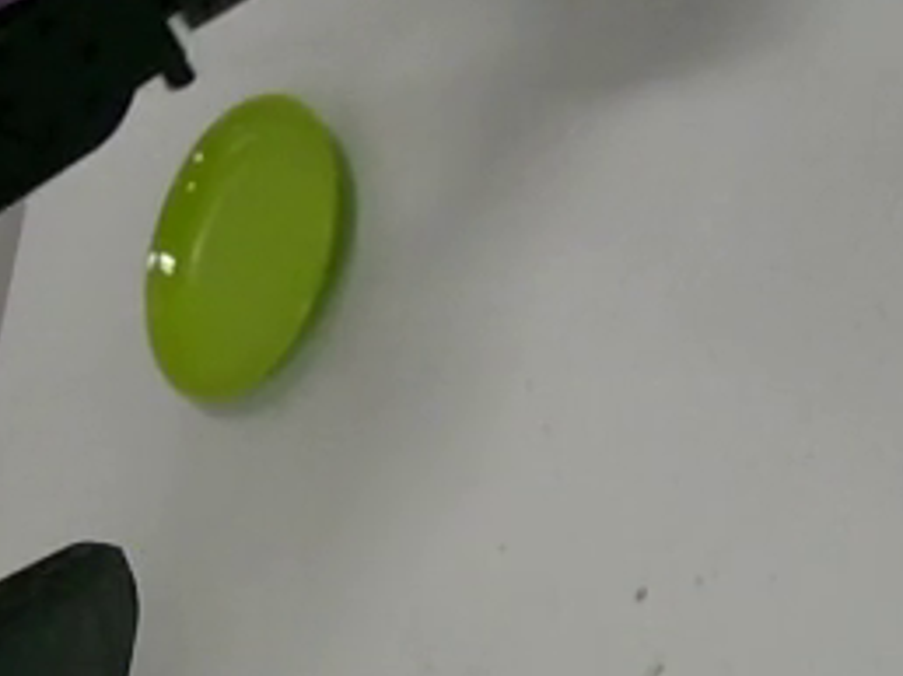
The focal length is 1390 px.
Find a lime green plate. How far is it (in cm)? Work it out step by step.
Position in the image: (250, 246)
Endpoints: (176, 389), (313, 114)
Span in pixels = sqrt((313 - 176)**2 + (389 - 114)**2) = 307 px
Real span ~ 14.8 cm
Distance from the camera = focal length * real span / span in pixels = 1390 * 14.8 / 307 = 67.0 cm
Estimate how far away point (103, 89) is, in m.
0.392
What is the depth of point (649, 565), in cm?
47.0
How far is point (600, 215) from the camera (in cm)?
51.8
